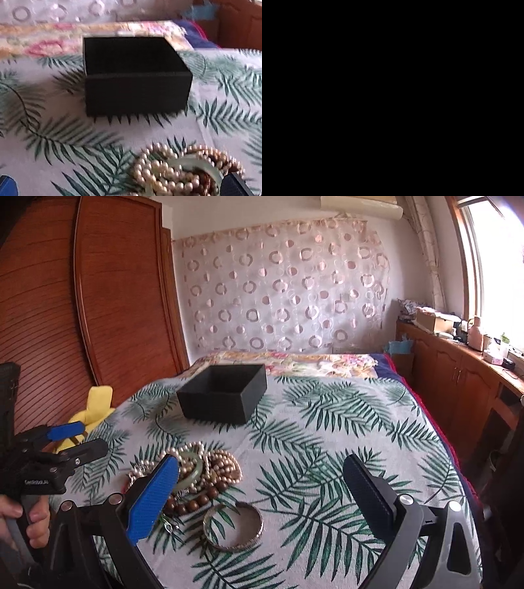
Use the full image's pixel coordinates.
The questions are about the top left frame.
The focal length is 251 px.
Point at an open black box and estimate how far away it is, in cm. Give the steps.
Pixel: (138, 77)
Endpoints: (85, 78), (192, 73)
Span in the image = sqrt((192 - 85)^2 + (78 - 73)^2) = 107 px
Real span ≈ 12.5 cm
Distance from the camera = focal length * real span / span in the image = 251 * 12.5 / 107 = 29.3 cm
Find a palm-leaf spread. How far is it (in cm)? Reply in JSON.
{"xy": [21, 114], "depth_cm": 30.3}
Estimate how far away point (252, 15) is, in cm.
152.8
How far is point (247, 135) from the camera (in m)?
0.29
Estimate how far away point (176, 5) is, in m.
2.20
